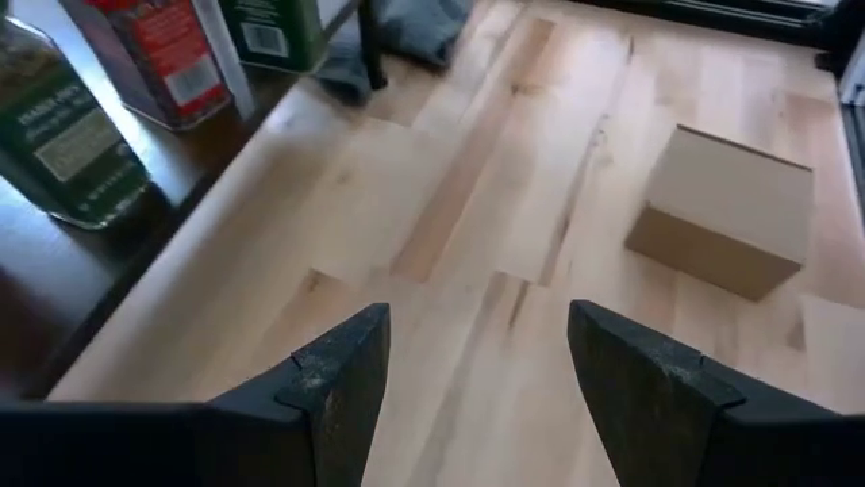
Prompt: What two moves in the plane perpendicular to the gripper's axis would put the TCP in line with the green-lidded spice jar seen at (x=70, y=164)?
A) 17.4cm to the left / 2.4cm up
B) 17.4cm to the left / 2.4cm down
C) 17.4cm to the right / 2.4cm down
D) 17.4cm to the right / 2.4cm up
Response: A

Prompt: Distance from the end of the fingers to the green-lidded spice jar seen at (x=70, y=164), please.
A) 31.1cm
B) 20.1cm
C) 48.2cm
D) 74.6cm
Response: B

